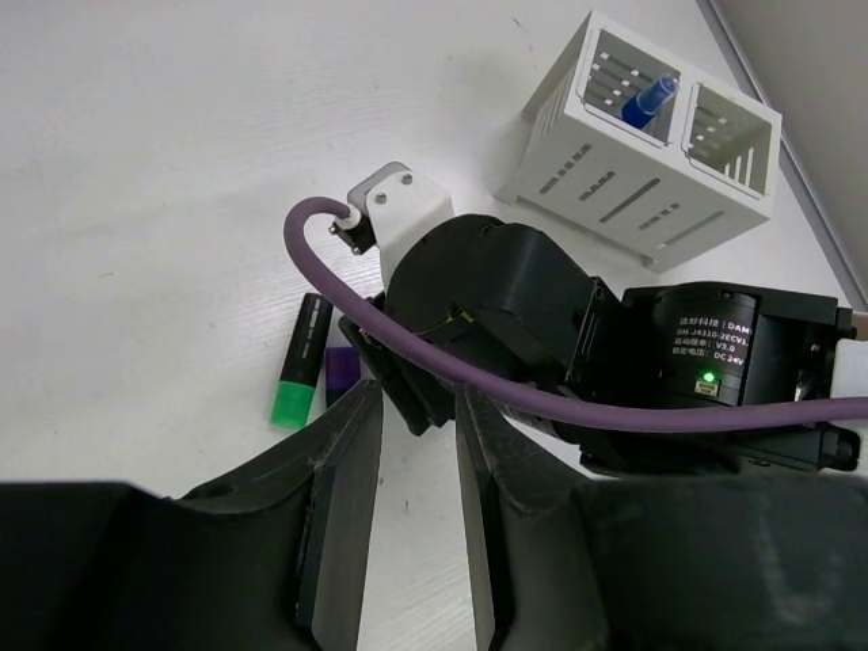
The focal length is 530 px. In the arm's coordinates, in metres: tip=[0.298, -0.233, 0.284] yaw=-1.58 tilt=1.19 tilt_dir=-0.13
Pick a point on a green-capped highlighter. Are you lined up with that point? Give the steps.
Green-capped highlighter: pixel (300, 373)
Where the gripper would land, going straight down: (328, 452)
Gap right in the image ≈ -0.025 m
Gap up in the image ≈ 0.056 m
Image right, in the arm's axes = (cos(yaw), sin(yaw)) = (cos(-1.58), sin(-1.58)) = (-0.009, -1.000)
Image up, in the arm's axes = (-sin(yaw), cos(yaw)) = (1.000, -0.009)
Move = gap right * image right + gap up * image up = -0.025 * (-0.009, -1.000) + 0.056 * (1.000, -0.009) = (0.056, 0.024) m
Goal = tip + move = (0.298, -0.233) + (0.056, 0.024) = (0.354, -0.209) m
Length of the move = sqrt(0.056^2 + 0.024^2) = 0.061 m
Lined up (within 0.02 m)? 0.061 >= 0.02, so no
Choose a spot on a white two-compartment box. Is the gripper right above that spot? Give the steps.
White two-compartment box: pixel (670, 189)
Where the gripper would land, going straight down: (328, 452)
Gap right in the image ≈ 0.241 m
Gap up in the image ≈ 0.194 m
Image right, in the arm's axes = (cos(yaw), sin(yaw)) = (cos(-1.58), sin(-1.58)) = (-0.009, -1.000)
Image up, in the arm's axes = (-sin(yaw), cos(yaw)) = (1.000, -0.009)
Move = gap right * image right + gap up * image up = 0.241 * (-0.009, -1.000) + 0.194 * (1.000, -0.009) = (0.192, -0.243) m
Goal = tip + move = (0.298, -0.233) + (0.192, -0.243) = (0.490, -0.476) m
Length of the move = sqrt(0.192^2 + (-0.243)^2) = 0.310 m
Lined up (within 0.02 m)? 0.310 >= 0.02, so no
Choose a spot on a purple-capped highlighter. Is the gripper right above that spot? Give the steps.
Purple-capped highlighter: pixel (342, 360)
Where the gripper would land, going straight down: (328, 452)
Gap right in the image ≈ 0.005 m
Gap up in the image ≈ 0.067 m
Image right, in the arm's axes = (cos(yaw), sin(yaw)) = (cos(-1.58), sin(-1.58)) = (-0.009, -1.000)
Image up, in the arm's axes = (-sin(yaw), cos(yaw)) = (1.000, -0.009)
Move = gap right * image right + gap up * image up = 0.005 * (-0.009, -1.000) + 0.067 * (1.000, -0.009) = (0.067, -0.006) m
Goal = tip + move = (0.298, -0.233) + (0.067, -0.006) = (0.365, -0.239) m
Length of the move = sqrt(0.067^2 + (-0.006)^2) = 0.067 m
Lined up (within 0.02 m)? 0.067 >= 0.02, so no
